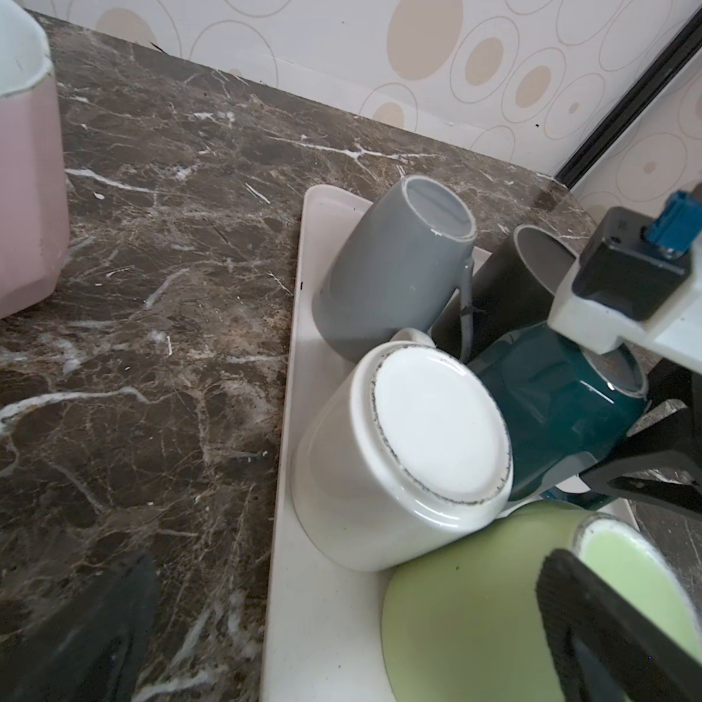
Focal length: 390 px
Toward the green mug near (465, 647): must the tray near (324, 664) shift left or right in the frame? Right
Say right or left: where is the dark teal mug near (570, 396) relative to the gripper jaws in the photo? Right
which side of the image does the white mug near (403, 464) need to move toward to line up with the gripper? Left
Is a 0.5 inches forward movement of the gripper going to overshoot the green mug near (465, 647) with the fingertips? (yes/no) No
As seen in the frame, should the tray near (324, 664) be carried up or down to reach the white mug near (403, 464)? Up
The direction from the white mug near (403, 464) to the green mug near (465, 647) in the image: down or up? Down
